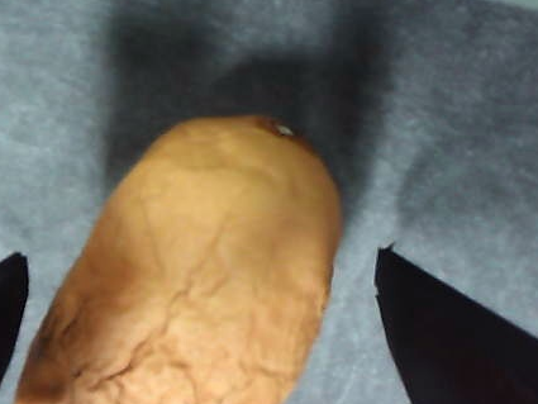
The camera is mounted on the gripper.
the orange-brown potato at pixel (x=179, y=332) separation from fingertips: 2.4 cm.
